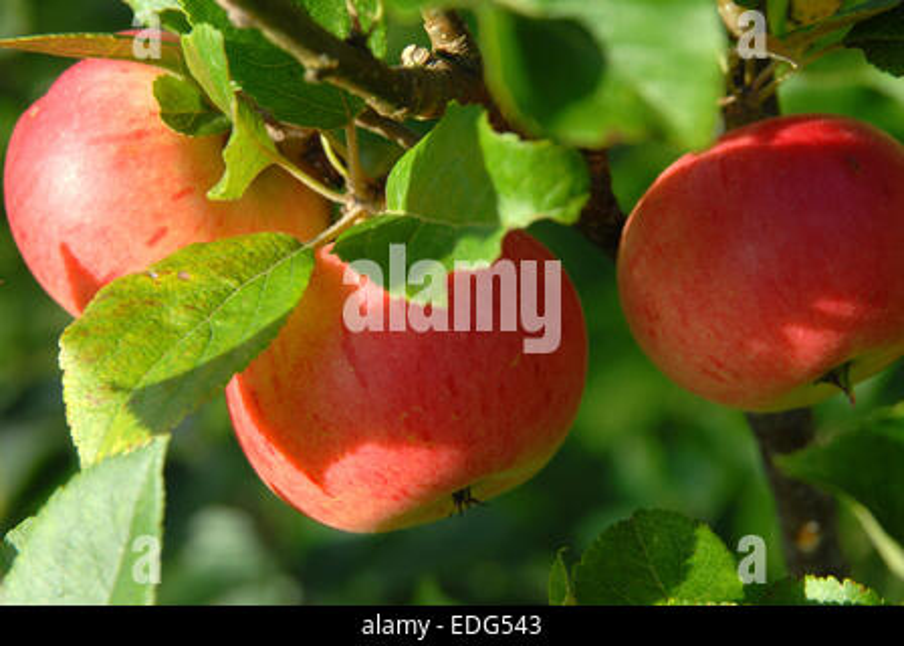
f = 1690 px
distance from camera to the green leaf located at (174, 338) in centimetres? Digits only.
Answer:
33.2
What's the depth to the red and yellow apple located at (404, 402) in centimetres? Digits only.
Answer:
35.0
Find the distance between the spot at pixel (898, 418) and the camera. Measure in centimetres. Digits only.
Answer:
34.9
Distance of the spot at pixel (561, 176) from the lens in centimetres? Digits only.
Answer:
30.7
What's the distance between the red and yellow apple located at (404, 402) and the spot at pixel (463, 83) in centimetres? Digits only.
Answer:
7.0
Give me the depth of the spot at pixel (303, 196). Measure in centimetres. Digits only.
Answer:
38.4
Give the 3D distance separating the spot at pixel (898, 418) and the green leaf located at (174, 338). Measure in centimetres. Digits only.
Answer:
14.9
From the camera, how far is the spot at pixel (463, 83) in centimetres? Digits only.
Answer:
36.2
